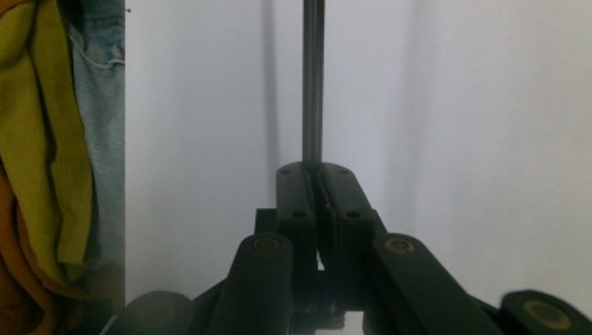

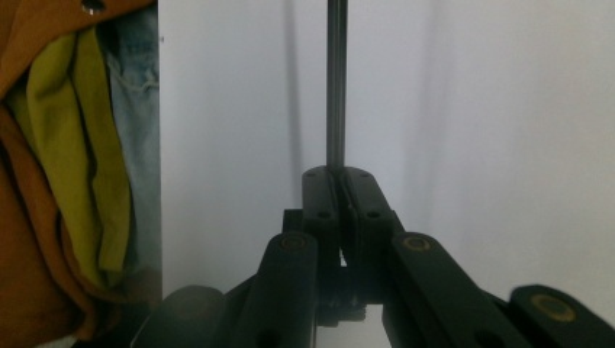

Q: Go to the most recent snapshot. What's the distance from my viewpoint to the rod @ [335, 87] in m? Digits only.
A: 0.091
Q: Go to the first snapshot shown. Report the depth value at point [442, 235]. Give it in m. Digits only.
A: 0.173
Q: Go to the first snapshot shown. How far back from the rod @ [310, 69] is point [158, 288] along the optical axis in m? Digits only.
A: 0.090
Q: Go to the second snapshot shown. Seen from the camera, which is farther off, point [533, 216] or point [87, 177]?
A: point [87, 177]
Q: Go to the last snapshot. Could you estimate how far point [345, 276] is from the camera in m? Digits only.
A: 0.080
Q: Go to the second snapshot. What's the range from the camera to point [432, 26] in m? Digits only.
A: 0.168
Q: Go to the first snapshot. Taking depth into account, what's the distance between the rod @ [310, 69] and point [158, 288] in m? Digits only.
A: 0.152
